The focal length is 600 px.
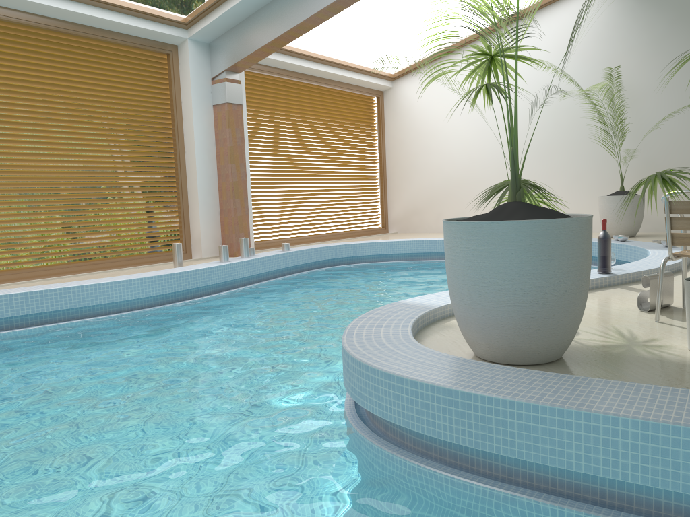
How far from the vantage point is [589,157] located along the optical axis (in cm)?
1035

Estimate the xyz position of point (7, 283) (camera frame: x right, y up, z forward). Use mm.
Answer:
(-3720, -271, 6592)

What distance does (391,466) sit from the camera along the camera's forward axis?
227 centimetres

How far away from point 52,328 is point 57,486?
11.2 feet

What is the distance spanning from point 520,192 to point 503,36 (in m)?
0.68

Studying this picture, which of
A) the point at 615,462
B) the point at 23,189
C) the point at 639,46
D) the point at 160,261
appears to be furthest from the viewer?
the point at 639,46

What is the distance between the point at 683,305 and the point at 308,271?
5.63m

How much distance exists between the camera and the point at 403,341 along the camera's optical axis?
282cm

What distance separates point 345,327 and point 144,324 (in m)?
1.84

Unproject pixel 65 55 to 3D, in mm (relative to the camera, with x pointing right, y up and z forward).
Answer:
(-3405, 2477, 7285)

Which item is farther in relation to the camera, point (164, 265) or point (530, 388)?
point (164, 265)

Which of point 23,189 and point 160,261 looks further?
point 160,261

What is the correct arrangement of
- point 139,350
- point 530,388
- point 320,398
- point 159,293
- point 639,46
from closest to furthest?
point 530,388 < point 320,398 < point 139,350 < point 159,293 < point 639,46

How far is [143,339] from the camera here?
4.66 metres

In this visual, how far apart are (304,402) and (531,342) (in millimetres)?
1175

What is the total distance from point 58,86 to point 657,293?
692cm

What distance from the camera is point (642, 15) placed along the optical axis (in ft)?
31.6

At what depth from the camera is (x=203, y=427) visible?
2.76 m

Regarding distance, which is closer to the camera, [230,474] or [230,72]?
[230,474]

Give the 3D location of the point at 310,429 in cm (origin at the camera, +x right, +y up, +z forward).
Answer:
(-16, -77, 267)

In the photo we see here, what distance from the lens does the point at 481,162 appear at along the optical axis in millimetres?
11520

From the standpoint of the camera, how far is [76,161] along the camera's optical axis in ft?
24.5

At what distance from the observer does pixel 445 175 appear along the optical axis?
1200cm
